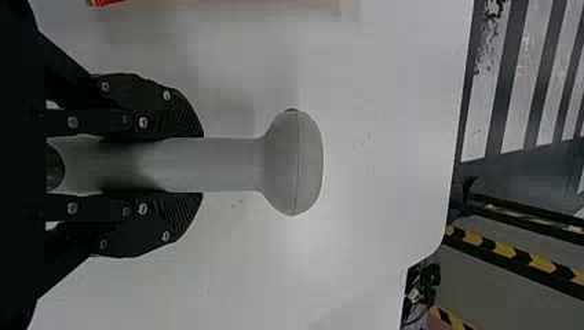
The z-distance from the camera to the spot at pixel (x=270, y=109) is 26 cm.
Comparing how far the spot at pixel (x=431, y=312) and the spot at pixel (x=543, y=282) are from the camera, the nearer is the spot at pixel (x=543, y=282).
Between the spot at pixel (x=547, y=257) and the spot at pixel (x=473, y=132), the one more in the foreground is the spot at pixel (x=547, y=257).
Between the spot at pixel (x=473, y=132) and the spot at pixel (x=154, y=46), the distance is 242 cm.
The straight-line distance between the spot at pixel (x=431, y=312) and the spot at pixel (x=543, y=282) is 136 cm.
The camera's distance to the spot at pixel (x=467, y=160) comes out to 222 cm.
The spot at pixel (x=154, y=46) has a depth from the camera of 20 cm.
